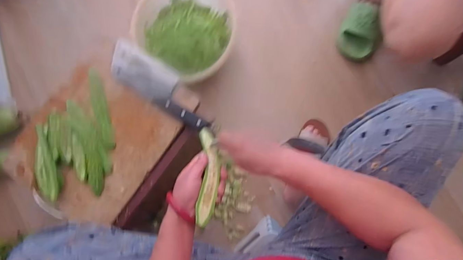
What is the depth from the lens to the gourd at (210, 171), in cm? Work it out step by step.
Edge pixels: (209, 128), (204, 227)
Actual size across the line of sight: about 17.5 cm
Size in the image = sqrt((209 - 204)^2 + (227 - 128)^2) = 99 px
Focal length: about 270 px
Depth = focal length * actual size / size in the image = 270 * 17.5 / 99 = 47.7 cm
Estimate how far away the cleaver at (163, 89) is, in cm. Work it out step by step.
Edge pixels: (112, 60), (210, 124)
Actual size across the line of sight: about 26.0 cm
Size in the image = sqrt((210 - 112)^2 + (124 - 60)^2) = 117 px
Depth = focal length * actual size / size in the image = 270 * 26.0 / 117 = 60.0 cm
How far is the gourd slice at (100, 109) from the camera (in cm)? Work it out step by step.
Edge pixels: (91, 69), (109, 150)
Actual size across the line of sight: about 18.8 cm
Size in the image = sqrt((109 - 91)^2 + (150 - 69)^2) = 83 px
Depth = focal length * actual size / size in the image = 270 * 18.8 / 83 = 61.2 cm
